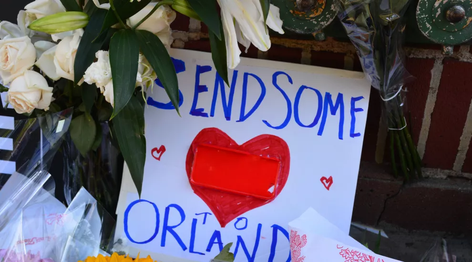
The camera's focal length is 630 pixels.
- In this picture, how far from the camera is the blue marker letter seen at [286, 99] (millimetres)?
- 1022 mm.
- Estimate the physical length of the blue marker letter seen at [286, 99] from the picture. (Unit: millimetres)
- It's 92 mm long.
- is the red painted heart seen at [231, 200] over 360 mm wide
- no
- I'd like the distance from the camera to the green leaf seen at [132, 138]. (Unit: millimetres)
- Roughly 963 mm.
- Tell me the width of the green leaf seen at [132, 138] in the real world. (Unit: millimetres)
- 41 mm
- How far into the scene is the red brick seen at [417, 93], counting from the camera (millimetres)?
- Its depth is about 1085 mm.
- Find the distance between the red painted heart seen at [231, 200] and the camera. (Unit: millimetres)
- The depth is 1025 mm.
